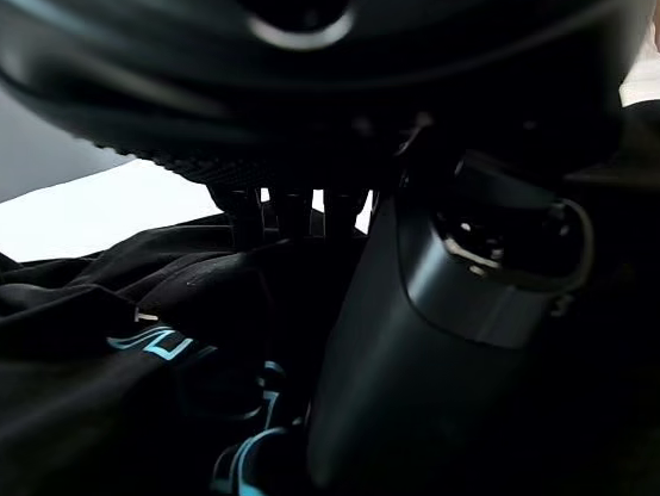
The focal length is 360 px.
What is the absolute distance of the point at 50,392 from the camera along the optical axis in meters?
0.096

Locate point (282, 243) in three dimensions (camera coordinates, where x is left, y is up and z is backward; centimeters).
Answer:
(1.6, 0.1, -12.6)

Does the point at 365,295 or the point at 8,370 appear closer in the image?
the point at 365,295

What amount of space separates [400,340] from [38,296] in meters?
0.189

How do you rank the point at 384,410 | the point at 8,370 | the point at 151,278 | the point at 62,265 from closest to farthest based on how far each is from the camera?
the point at 384,410
the point at 8,370
the point at 151,278
the point at 62,265

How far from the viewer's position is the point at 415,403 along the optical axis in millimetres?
66

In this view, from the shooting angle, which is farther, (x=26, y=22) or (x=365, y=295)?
(x=365, y=295)

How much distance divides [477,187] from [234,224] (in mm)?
91

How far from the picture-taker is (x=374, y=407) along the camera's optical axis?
68 millimetres

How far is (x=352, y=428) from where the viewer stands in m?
0.072

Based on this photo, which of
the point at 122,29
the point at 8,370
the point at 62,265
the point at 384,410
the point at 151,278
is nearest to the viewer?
the point at 122,29

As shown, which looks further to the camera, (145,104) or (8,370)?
(8,370)

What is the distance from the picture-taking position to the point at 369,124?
0.060 metres

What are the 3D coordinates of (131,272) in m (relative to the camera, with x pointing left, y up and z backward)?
(0.113, -0.014, -0.207)

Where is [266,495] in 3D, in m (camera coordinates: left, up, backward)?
(0.014, -0.056, -0.080)

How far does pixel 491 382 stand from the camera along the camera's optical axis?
6.2 centimetres

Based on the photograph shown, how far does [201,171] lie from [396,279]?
48mm

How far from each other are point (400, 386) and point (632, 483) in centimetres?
6.8

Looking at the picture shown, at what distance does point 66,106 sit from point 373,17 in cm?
5.0

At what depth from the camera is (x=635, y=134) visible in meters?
0.130

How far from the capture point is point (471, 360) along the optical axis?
61 mm

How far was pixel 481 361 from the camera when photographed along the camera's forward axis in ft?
0.198
